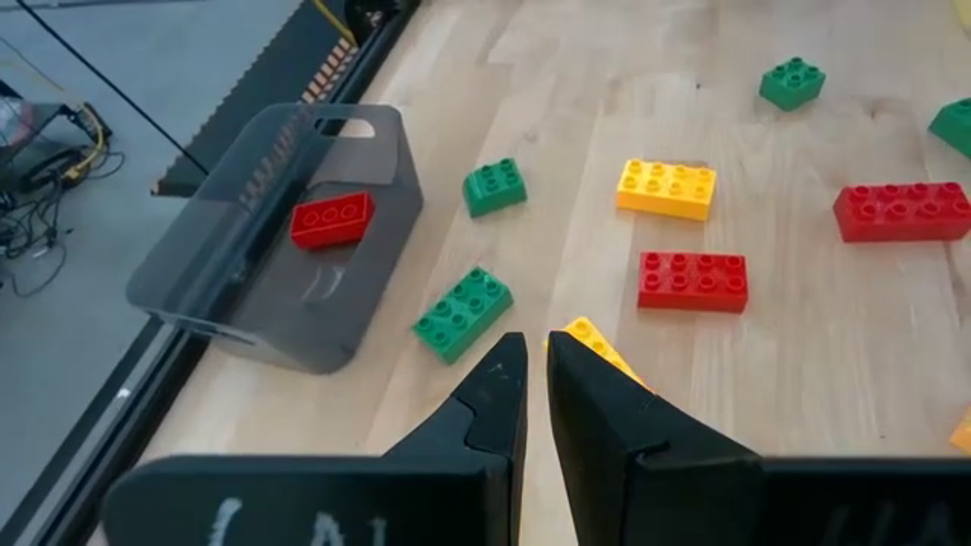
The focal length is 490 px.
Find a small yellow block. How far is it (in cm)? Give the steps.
Position in the image: (662, 188)
Edges: (620, 180), (711, 195)
Size in the image = sqrt((711 - 620)^2 + (195 - 180)^2) = 92 px
True size ≈ 6.3 cm
Depth = focal length * true size / size in the image = 490 * 6.3 / 92 = 33.6 cm
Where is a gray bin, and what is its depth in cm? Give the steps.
Position in the image: (281, 301)
Edges: (205, 180), (393, 268)
Size in the image = sqrt((393 - 205)^2 + (268 - 180)^2) = 208 px
True size ≈ 15.2 cm
Depth = focal length * true size / size in the image = 490 * 15.2 / 208 = 35.8 cm
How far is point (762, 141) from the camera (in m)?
0.378
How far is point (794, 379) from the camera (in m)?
0.277
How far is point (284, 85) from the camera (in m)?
2.230
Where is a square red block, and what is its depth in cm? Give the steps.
Position in the image: (689, 281)
Edges: (638, 279), (746, 284)
Size in the image = sqrt((746 - 638)^2 + (284 - 279)^2) = 108 px
True size ≈ 6.3 cm
Depth = focal length * true size / size in the image = 490 * 6.3 / 108 = 28.6 cm
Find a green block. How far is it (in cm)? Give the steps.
Position in the image: (460, 317)
Edges: (429, 347), (497, 280)
Size in the image = sqrt((497 - 429)^2 + (347 - 280)^2) = 95 px
True size ≈ 6.3 cm
Depth = focal length * true size / size in the image = 490 * 6.3 / 95 = 32.5 cm
